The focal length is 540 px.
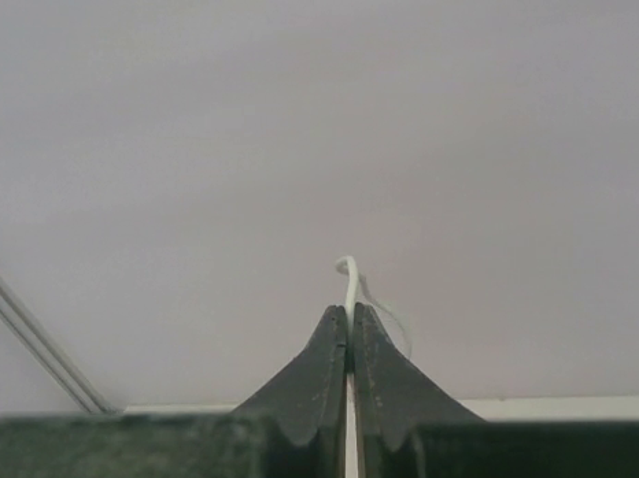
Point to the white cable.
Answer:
(354, 275)

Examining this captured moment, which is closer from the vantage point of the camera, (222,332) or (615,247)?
(615,247)

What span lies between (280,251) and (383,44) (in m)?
0.301

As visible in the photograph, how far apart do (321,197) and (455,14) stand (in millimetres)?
253

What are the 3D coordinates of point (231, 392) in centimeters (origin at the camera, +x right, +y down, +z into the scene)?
(-15.2, 26.5, 92.7)

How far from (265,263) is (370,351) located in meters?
0.629

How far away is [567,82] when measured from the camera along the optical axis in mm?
494

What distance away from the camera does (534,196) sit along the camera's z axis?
56.9cm

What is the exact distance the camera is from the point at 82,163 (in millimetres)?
706

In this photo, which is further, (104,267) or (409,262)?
(104,267)

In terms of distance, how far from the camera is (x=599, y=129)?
510mm

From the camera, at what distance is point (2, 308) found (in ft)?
2.958

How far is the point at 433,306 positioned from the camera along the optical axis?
0.696 meters

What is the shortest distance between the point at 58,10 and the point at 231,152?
229mm

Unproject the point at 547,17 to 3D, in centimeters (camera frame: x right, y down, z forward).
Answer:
(20.4, -19.8, 46.7)

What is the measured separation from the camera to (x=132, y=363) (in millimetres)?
949

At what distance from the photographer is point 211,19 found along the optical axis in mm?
551

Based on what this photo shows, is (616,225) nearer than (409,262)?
Yes
